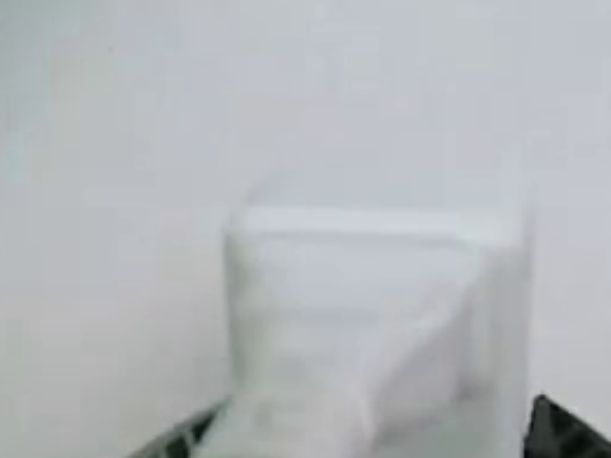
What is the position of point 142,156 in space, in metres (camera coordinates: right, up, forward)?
(-0.035, 0.016, 0.229)

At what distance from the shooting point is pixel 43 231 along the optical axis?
0.772 feet

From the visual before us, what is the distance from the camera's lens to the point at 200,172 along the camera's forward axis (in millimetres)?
222

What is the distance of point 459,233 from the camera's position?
104 millimetres

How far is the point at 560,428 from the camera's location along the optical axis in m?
0.12

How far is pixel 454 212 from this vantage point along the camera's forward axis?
0.350ft

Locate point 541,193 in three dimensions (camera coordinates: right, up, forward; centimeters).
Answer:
(4.3, 0.6, 19.2)

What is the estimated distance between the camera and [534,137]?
0.20 m

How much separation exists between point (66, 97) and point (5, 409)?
7.0 centimetres

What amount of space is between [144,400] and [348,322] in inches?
4.78

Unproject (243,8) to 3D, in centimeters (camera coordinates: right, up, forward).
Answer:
(-1.3, 4.7, 22.5)

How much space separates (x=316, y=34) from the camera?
0.22m

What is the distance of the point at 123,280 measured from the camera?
0.23 metres

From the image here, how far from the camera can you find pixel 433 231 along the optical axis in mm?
105

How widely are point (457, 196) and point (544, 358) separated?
86 millimetres
